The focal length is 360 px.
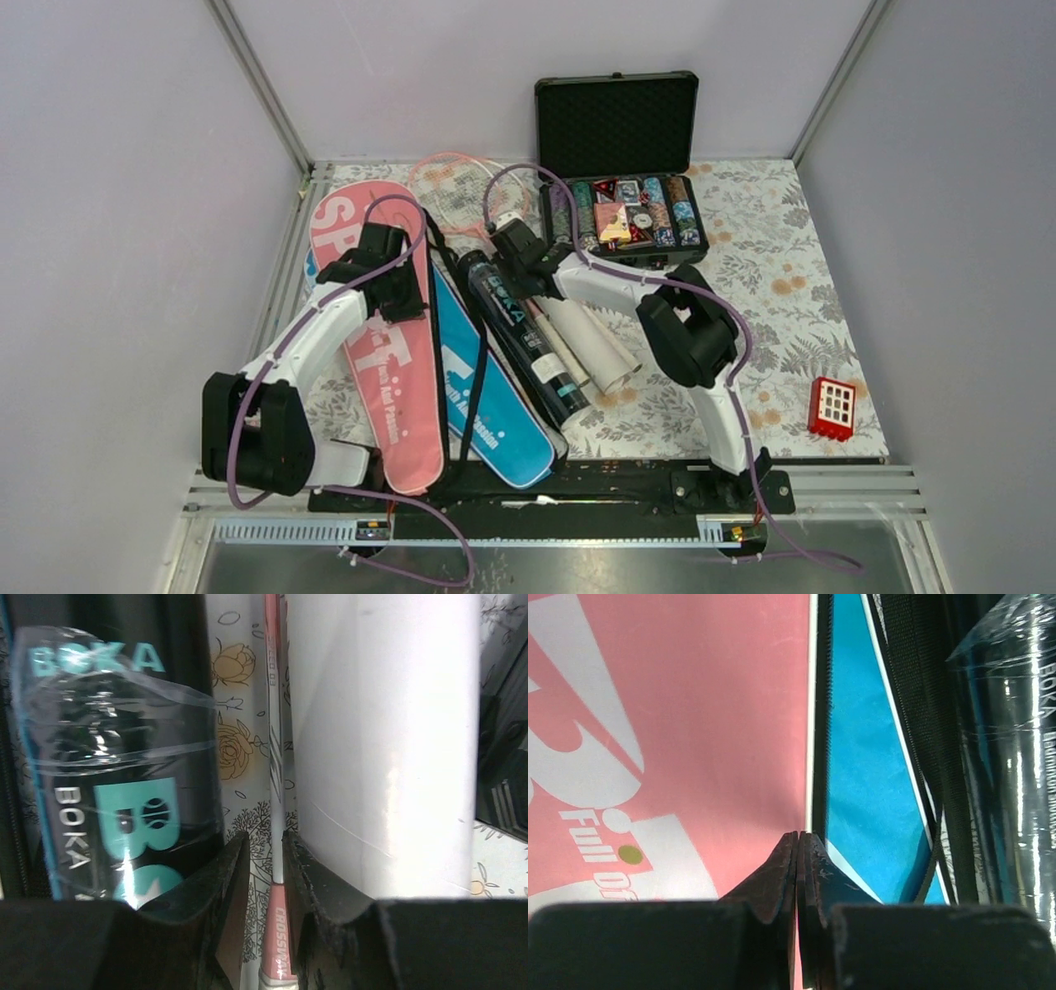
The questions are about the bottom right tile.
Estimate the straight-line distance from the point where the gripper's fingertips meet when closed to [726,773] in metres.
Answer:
0.053

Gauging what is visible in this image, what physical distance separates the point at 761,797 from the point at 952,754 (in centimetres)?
12.4

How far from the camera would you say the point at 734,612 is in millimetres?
147

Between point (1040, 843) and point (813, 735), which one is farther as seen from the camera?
point (1040, 843)

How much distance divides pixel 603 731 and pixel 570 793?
0.038 m

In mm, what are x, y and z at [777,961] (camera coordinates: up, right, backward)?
(-25, -2, -51)

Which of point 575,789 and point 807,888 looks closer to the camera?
point 807,888

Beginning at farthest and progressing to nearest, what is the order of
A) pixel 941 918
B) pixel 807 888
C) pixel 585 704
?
pixel 585 704 → pixel 807 888 → pixel 941 918

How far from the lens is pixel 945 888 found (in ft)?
0.834

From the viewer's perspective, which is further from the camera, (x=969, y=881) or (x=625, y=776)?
(x=969, y=881)

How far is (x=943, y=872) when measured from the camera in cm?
24.9

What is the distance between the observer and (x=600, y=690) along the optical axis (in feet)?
0.485

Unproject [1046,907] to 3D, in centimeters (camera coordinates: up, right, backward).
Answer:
(-7.7, 17.0, -22.6)

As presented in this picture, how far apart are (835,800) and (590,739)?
0.428ft

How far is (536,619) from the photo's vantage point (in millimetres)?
145

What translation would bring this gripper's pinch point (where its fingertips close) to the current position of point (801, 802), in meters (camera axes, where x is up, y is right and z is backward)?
(0.015, 0.000, -0.031)

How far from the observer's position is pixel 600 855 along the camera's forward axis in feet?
0.605

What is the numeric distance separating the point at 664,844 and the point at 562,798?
51 mm

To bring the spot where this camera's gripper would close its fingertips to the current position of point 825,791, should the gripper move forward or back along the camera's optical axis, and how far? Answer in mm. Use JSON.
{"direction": "forward", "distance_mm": 55}

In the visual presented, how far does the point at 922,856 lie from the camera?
240mm

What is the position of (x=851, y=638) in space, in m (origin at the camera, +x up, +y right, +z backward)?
(0.080, 0.031, -0.183)

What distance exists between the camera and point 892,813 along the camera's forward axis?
0.224 meters

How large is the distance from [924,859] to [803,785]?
0.119 meters

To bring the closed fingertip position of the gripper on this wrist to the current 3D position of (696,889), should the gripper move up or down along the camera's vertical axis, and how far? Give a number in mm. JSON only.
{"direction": "down", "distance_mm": 35}

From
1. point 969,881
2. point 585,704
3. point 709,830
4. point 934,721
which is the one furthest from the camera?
point 969,881

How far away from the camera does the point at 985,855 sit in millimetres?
231

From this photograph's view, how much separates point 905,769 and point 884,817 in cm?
3.3
